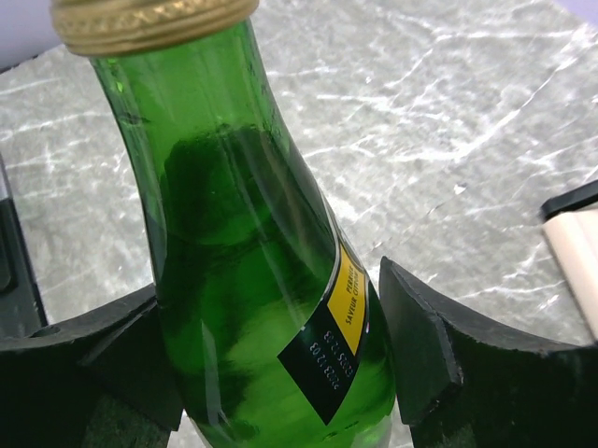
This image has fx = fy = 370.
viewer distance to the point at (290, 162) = 0.073 metres
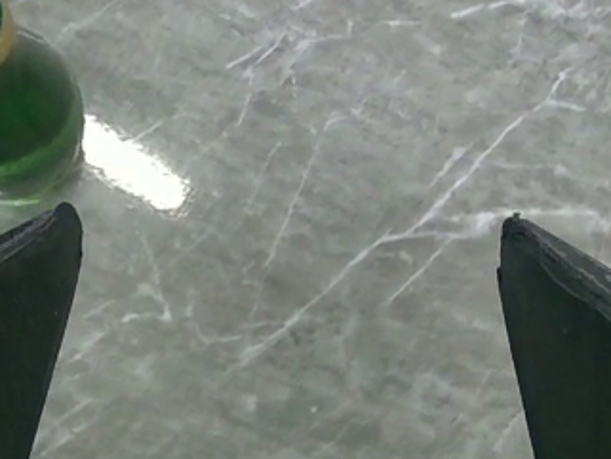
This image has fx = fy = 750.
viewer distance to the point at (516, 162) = 0.464 metres
